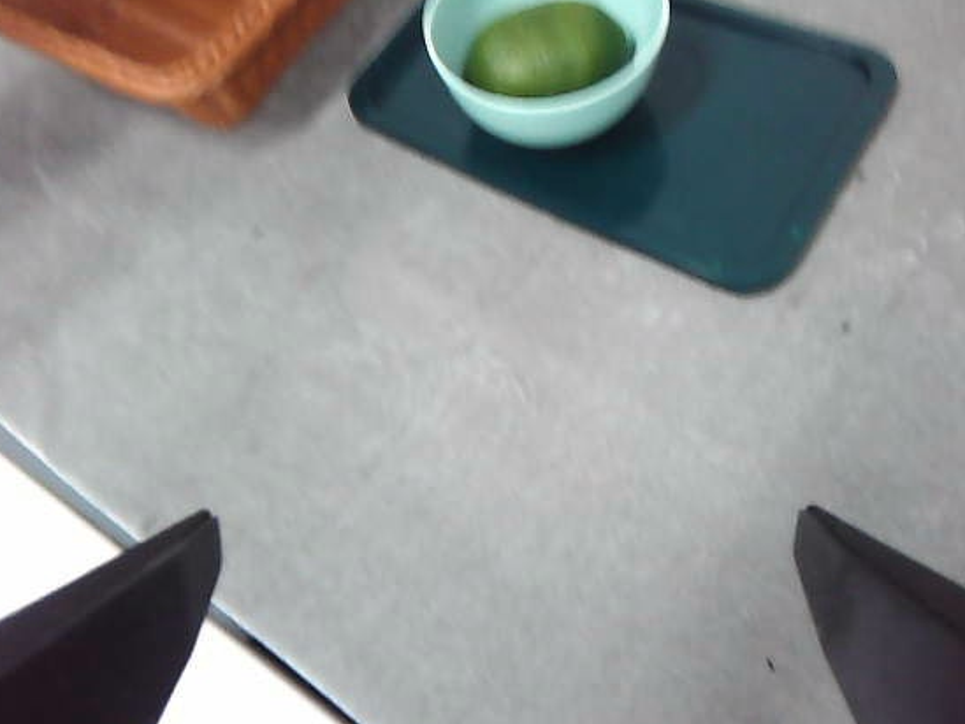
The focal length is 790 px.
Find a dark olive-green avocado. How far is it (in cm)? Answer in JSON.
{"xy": [551, 48], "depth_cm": 38.5}
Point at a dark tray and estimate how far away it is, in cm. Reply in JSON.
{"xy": [723, 171], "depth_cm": 40.4}
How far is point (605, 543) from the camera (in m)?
0.333
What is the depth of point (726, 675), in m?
0.305
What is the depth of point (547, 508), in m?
0.342
